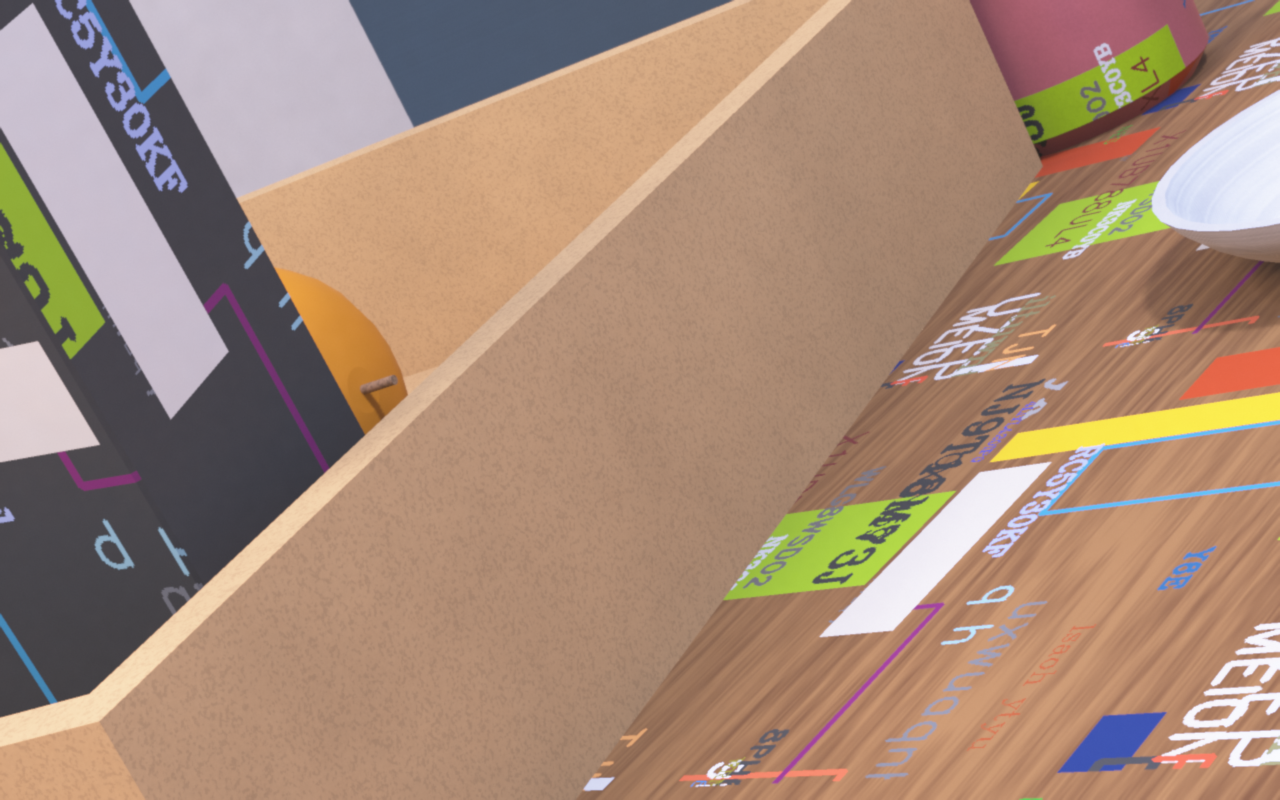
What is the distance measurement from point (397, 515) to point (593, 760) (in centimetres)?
6.4

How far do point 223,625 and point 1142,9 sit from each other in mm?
396

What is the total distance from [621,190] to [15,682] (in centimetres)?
32.5

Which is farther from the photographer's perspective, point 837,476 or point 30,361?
point 837,476

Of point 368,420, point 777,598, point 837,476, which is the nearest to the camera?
point 777,598

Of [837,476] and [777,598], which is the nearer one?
[777,598]

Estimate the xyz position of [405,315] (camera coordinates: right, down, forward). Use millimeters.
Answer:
(-74, -27, 821)

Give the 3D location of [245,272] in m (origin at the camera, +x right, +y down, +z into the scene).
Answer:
(-0.072, -0.023, 0.471)

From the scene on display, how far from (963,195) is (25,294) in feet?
1.027

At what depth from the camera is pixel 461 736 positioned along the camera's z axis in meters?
0.448

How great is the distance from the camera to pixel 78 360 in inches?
16.95

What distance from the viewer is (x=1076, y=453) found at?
1.683ft

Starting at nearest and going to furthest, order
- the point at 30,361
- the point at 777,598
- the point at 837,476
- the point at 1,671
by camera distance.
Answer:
the point at 30,361 < the point at 1,671 < the point at 777,598 < the point at 837,476

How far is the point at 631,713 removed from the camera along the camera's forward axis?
0.492 m

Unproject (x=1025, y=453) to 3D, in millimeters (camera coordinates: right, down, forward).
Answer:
(78, 11, 526)

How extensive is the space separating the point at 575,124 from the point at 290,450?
305mm

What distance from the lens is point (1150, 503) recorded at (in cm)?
47.4

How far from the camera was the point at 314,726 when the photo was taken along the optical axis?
0.418m

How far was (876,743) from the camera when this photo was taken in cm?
43.5

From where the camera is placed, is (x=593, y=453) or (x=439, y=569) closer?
(x=439, y=569)

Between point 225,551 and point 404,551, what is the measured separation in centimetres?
3.3

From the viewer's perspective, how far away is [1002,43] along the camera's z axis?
71.4cm

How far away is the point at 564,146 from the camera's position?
2.520 feet
